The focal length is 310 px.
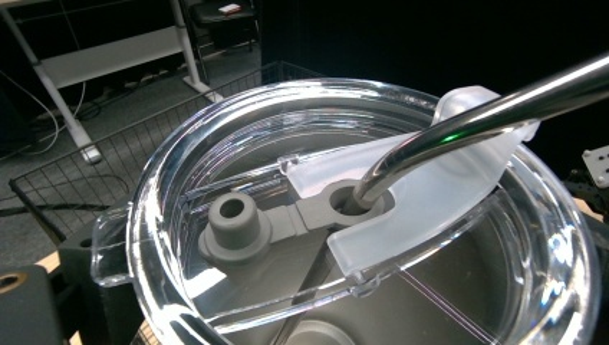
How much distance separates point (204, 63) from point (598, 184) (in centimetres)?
247.7

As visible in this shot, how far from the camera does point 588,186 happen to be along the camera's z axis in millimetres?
377

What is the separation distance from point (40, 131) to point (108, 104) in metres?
0.391

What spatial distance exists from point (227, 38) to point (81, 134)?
1.342m

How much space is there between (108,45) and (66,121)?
471 mm

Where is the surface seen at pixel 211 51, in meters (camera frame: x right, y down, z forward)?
(-0.735, -0.965, 2.462)

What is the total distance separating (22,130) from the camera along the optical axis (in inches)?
56.32

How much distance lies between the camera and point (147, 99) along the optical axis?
201.9 cm

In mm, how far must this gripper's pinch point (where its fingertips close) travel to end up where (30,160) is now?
2026

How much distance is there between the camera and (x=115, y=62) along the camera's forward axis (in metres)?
1.739

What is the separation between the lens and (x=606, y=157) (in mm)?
352

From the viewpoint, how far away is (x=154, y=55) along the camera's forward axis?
6.094 feet

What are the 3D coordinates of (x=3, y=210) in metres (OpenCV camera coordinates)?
(-1.281, 0.160, 1.319)

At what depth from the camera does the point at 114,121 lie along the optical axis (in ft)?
6.007

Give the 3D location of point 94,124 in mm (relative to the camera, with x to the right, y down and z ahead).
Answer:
(-1230, -283, 1807)

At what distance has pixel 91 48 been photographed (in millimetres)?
1716

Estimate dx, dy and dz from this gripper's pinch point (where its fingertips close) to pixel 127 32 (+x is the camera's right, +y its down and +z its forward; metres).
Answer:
(-1.038, -0.821, 1.678)

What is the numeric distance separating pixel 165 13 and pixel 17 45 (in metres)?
0.747

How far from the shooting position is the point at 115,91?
83.15 inches

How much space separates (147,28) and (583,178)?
6.990ft
